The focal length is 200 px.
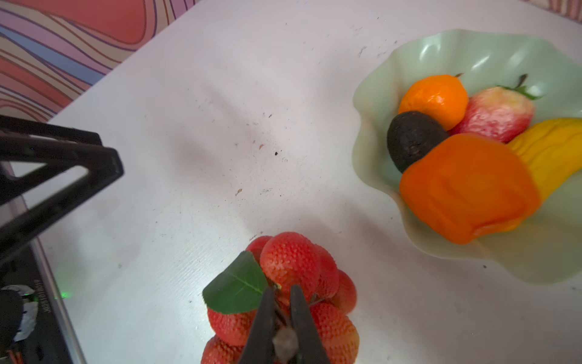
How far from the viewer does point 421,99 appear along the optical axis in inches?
8.37

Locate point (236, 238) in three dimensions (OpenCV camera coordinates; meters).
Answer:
(-0.052, 0.064, 0.241)

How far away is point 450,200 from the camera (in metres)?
0.137

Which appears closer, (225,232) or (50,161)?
(50,161)

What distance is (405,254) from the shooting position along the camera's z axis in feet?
0.697

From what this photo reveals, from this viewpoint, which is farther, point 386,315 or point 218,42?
point 218,42

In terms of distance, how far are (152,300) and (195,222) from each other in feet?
0.298

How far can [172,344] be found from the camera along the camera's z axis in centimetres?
21.5

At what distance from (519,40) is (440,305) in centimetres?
25.8

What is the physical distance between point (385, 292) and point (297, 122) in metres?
0.211

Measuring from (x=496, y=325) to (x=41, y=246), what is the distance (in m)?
0.524

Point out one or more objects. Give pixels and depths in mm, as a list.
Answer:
- rough dark avocado [412, 139]: 201 mm
- white table [220, 94]: 313 mm
- dimpled small orange fruit [434, 99]: 207 mm
- pink-red strawberry-like fruit [497, 113]: 198 mm
- large orange fruit [466, 189]: 131 mm
- mint-green fruit bowl [441, 41]: 226 mm

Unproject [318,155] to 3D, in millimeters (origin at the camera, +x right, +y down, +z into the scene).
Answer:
(48, -30, 260)

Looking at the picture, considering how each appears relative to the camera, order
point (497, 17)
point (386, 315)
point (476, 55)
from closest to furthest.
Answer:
point (386, 315), point (476, 55), point (497, 17)

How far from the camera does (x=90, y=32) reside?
37.2cm

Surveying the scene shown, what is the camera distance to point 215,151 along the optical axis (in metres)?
0.282

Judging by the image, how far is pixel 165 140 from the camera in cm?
29.9

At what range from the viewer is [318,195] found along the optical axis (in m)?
0.244
